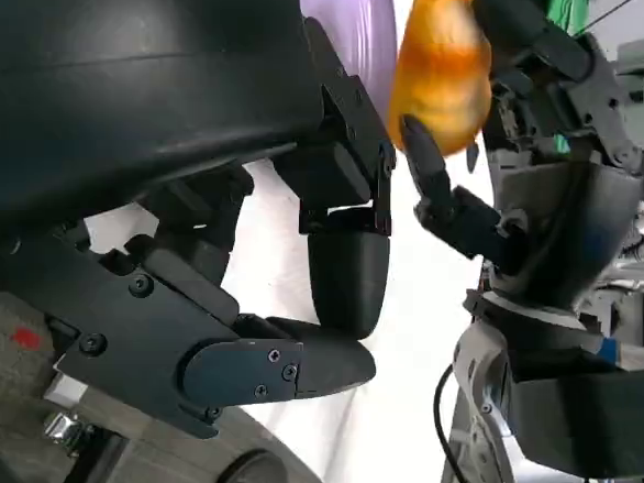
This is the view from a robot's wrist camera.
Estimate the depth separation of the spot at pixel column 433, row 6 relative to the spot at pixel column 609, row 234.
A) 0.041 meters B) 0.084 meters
A
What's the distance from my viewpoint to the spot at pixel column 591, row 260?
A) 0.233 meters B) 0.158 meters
B
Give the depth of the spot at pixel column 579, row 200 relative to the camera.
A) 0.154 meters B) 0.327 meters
A
